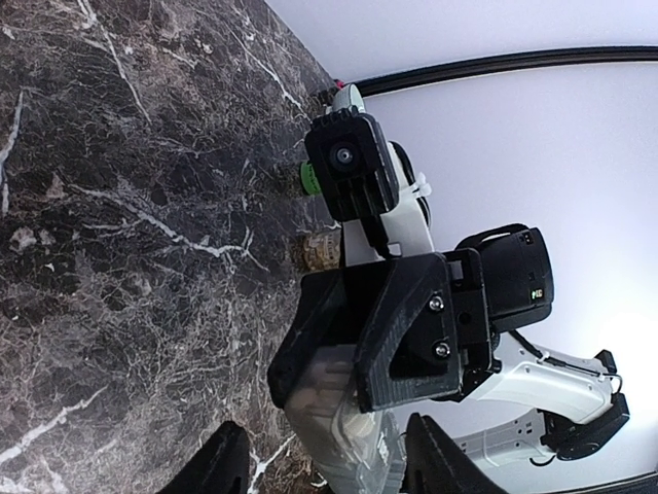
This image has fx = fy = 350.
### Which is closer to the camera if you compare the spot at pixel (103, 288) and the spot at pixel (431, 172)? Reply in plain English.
The spot at pixel (103, 288) is closer.

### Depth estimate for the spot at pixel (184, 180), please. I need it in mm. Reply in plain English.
Looks like 266 millimetres.

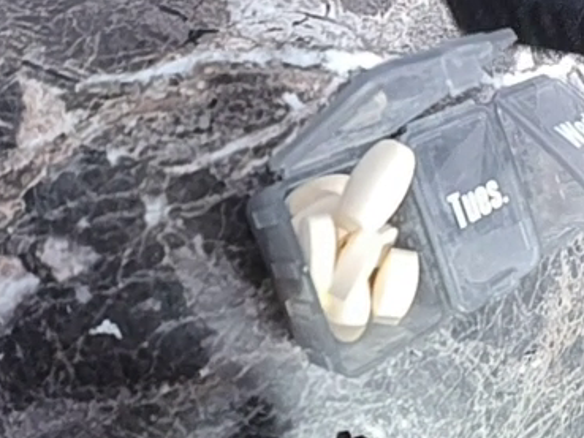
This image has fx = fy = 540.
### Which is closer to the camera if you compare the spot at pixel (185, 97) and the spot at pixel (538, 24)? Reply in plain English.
The spot at pixel (538, 24) is closer.

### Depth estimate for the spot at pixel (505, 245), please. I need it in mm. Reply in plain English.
Looks like 109 millimetres.

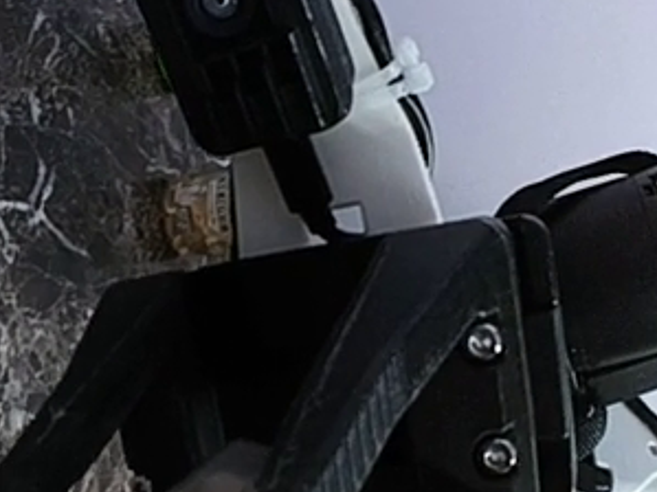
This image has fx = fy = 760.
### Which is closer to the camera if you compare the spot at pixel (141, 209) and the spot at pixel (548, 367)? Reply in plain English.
The spot at pixel (548, 367) is closer.

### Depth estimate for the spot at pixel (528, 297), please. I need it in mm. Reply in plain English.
Looks like 153 millimetres.

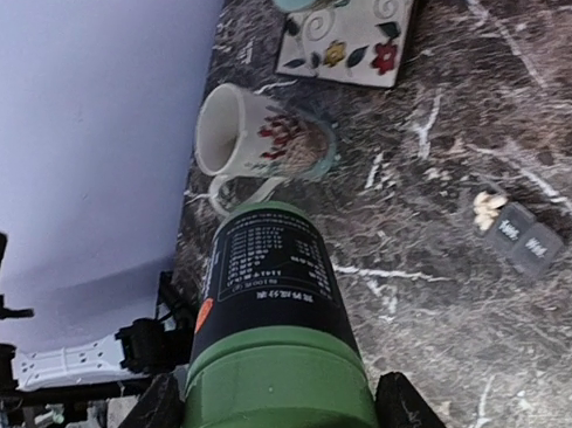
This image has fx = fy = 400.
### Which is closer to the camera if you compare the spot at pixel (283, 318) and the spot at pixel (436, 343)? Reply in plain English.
The spot at pixel (283, 318) is closer.

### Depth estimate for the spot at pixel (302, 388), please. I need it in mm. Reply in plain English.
Looks like 77 millimetres.

